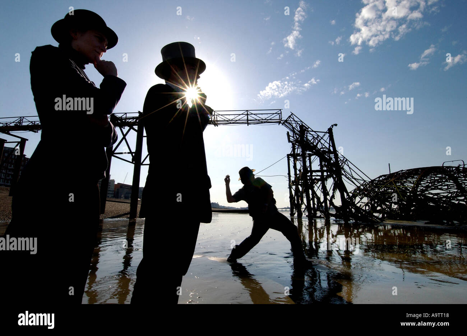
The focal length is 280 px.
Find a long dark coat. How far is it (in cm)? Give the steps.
Position in the image: (176, 155)
Endpoints: (169, 85), (180, 214)
Span in pixels = sqrt((180 - 169)^2 + (214 - 85)^2) = 129 px
True span ≈ 76.1 cm
Depth = focal length * true span / span in pixels = 280 * 76.1 / 129 = 165.2 cm
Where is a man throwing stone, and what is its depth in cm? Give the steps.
Position in the image: (263, 217)
Endpoints: (238, 172), (295, 266)
Span in pixels = sqrt((295 - 238)^2 + (266 - 172)^2) = 110 px
True span ≈ 167.1 cm
Depth = focal length * true span / span in pixels = 280 * 167.1 / 110 = 425.3 cm
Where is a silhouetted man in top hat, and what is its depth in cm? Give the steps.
Position in the image: (172, 174)
Endpoints: (163, 301), (183, 42)
Span in pixels = sqrt((183 - 163)^2 + (301 - 42)^2) = 260 px
True span ≈ 151.2 cm
Depth = focal length * true span / span in pixels = 280 * 151.2 / 260 = 162.8 cm
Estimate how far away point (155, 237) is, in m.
1.501
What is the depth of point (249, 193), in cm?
422.1
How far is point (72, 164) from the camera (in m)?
1.334
